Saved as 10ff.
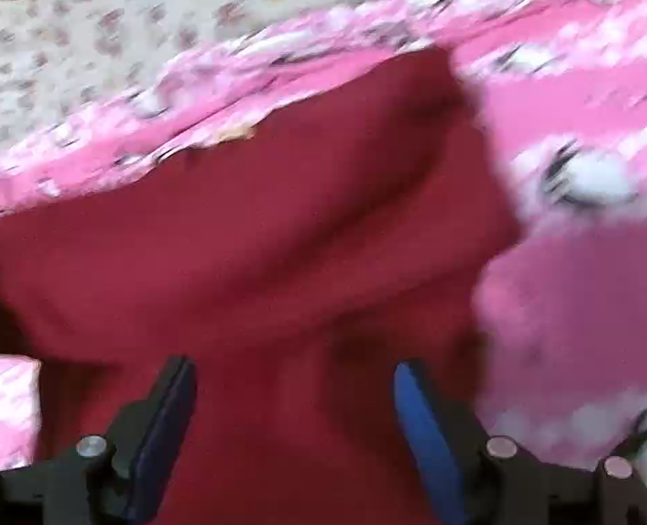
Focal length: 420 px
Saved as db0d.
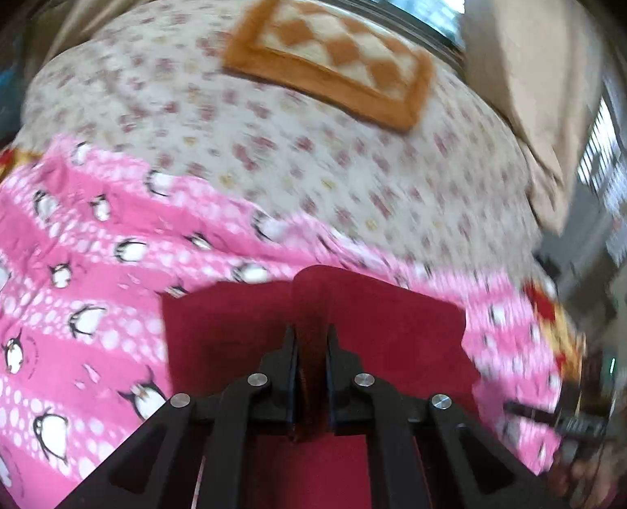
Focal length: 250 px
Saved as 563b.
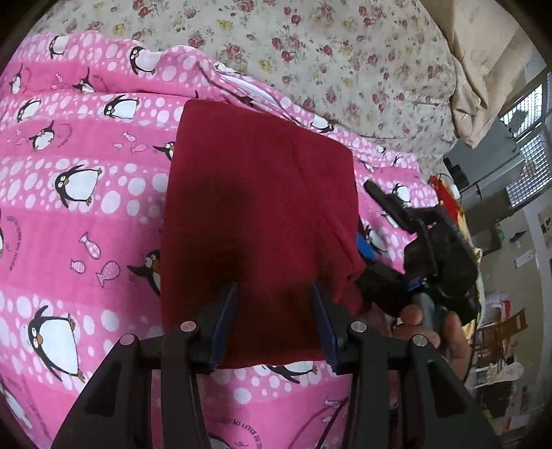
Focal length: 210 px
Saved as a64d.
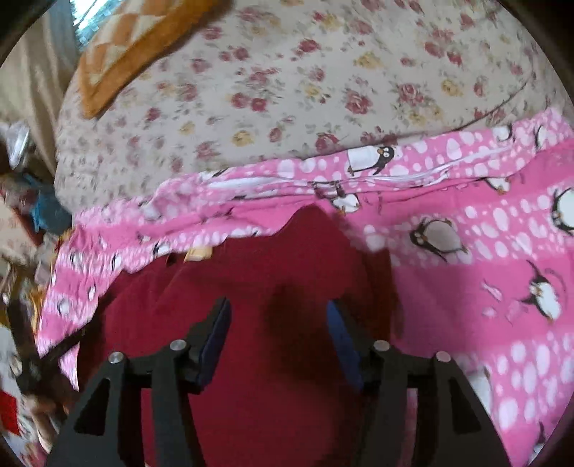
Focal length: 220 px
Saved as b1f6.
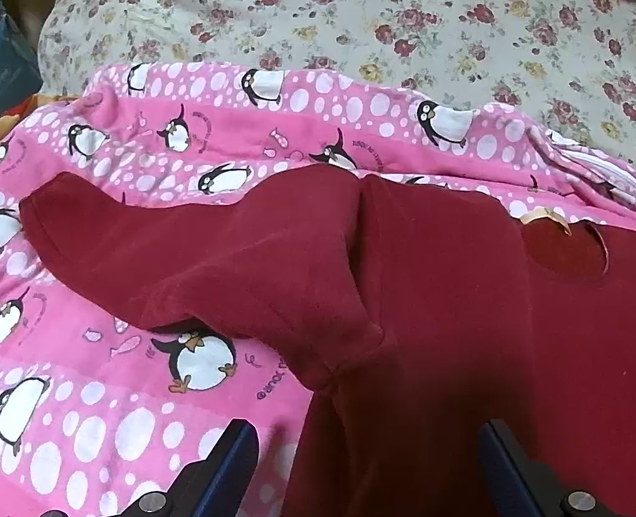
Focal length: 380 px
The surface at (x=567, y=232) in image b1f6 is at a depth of 268 mm.
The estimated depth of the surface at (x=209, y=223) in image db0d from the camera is 350 mm.
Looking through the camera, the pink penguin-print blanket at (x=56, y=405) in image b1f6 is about 147 mm away.
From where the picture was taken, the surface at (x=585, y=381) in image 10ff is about 132 mm away.
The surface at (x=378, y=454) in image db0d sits 47 mm from the camera.
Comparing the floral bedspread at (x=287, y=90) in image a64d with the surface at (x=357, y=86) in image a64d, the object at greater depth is the floral bedspread at (x=287, y=90) in image a64d.
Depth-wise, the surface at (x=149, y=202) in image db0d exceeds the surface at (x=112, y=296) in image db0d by 98 mm.
